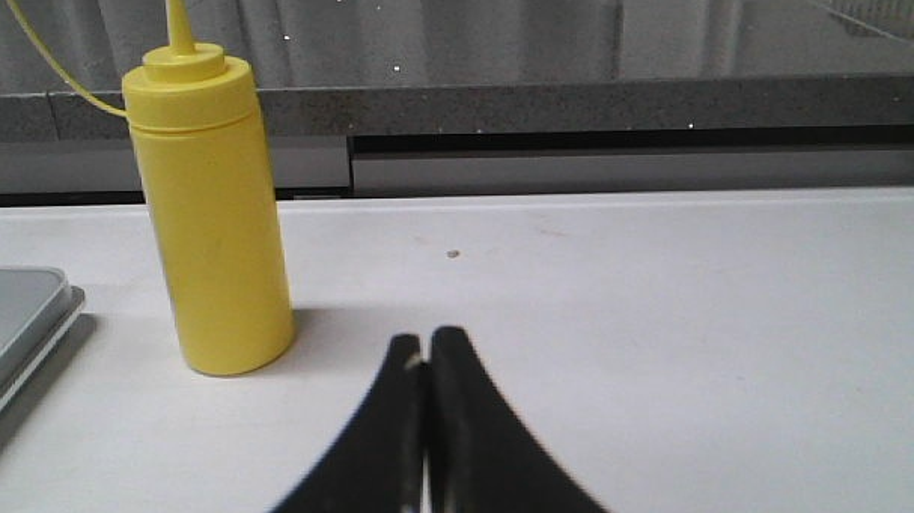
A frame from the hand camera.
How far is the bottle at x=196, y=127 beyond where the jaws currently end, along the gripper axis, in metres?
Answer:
0.228 m
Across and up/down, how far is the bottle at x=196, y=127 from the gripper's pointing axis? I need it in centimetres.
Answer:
left 11.0 cm, down 2.4 cm
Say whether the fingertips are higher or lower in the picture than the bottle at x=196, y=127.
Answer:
lower
